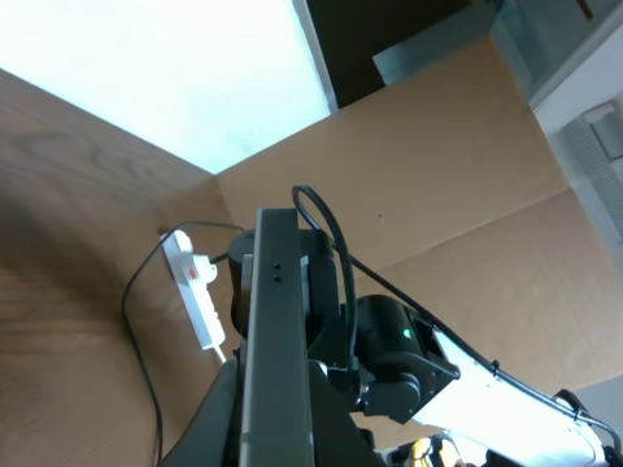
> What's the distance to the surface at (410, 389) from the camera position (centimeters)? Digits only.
28.3
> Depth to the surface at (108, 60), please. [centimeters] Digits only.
57.2
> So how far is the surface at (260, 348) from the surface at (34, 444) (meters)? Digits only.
0.375
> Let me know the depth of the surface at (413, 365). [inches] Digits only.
11.2
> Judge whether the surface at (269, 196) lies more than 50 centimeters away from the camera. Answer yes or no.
yes
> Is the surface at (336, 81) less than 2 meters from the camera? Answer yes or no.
yes
